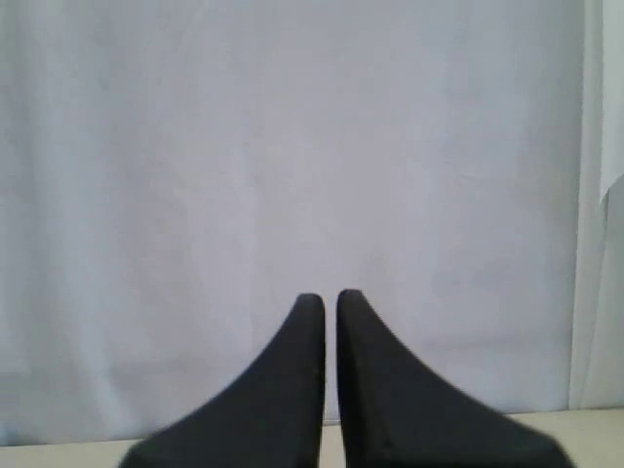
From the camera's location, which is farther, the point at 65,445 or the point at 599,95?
the point at 65,445

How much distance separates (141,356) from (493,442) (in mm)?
750

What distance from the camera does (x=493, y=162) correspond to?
0.668 m

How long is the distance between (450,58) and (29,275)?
0.675m

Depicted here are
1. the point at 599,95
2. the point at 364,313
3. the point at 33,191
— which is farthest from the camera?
the point at 33,191

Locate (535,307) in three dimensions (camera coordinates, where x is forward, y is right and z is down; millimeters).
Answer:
(695, 322, 133)

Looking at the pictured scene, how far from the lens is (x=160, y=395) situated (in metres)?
0.734

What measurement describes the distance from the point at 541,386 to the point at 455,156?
1.190ft

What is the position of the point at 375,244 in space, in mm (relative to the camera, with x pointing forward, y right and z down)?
(689, 93, 43)

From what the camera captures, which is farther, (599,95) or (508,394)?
(508,394)

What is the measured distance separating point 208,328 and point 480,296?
40.0cm

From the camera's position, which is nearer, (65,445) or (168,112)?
(168,112)

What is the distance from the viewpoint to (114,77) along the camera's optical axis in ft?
2.177

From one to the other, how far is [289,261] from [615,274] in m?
0.457

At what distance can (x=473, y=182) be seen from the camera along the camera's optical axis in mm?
673

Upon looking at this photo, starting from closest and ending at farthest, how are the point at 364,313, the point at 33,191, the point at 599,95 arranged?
1. the point at 364,313
2. the point at 599,95
3. the point at 33,191

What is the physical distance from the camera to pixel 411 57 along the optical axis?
0.649 metres

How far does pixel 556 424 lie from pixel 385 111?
0.496 metres

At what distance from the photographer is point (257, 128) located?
66.9cm

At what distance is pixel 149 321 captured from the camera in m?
0.718

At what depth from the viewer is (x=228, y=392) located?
73 mm

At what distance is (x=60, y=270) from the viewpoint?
2.332ft

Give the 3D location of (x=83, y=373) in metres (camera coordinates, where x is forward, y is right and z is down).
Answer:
(0.733, -0.344, 0.241)
